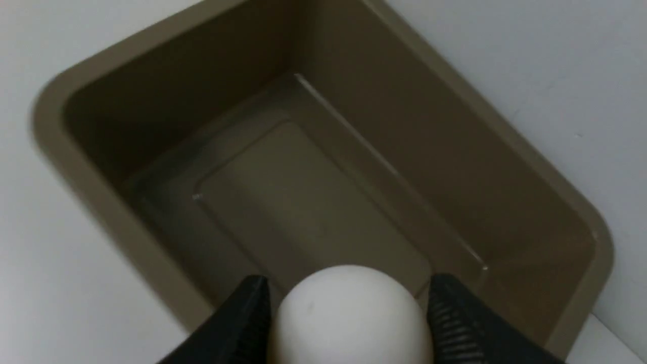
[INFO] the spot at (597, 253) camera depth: 29 centimetres
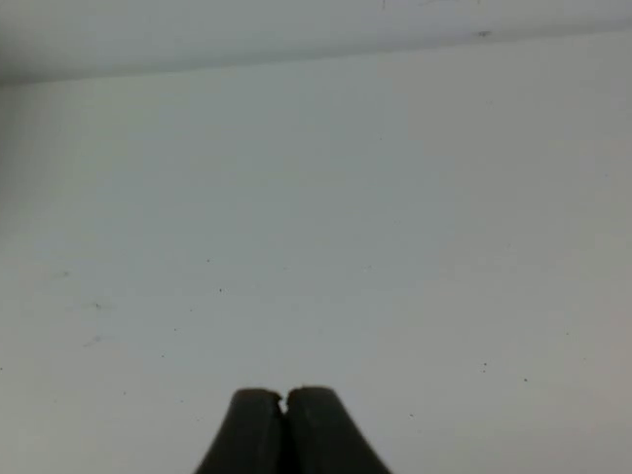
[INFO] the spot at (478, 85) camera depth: 56 centimetres
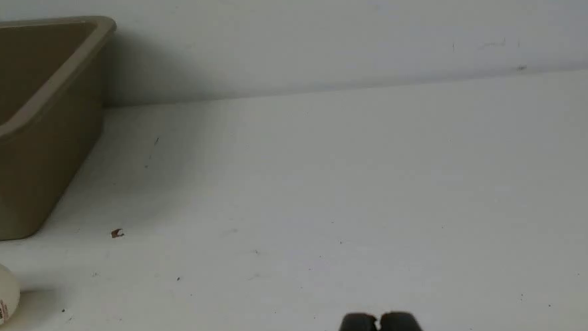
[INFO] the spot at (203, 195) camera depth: 45 centimetres
